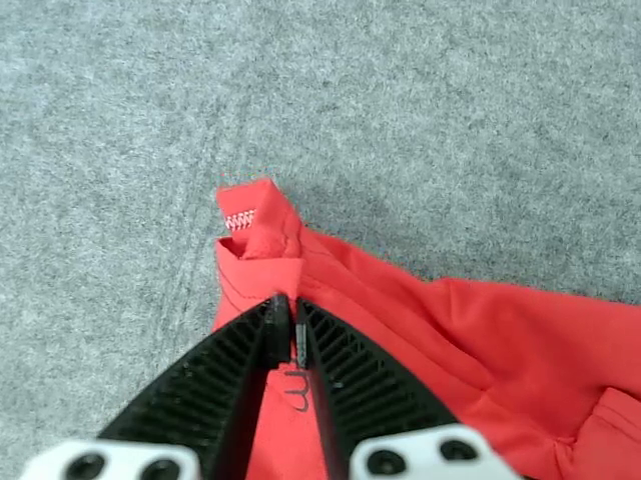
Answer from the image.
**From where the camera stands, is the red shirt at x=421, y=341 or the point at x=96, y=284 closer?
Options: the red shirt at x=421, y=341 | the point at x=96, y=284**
the red shirt at x=421, y=341

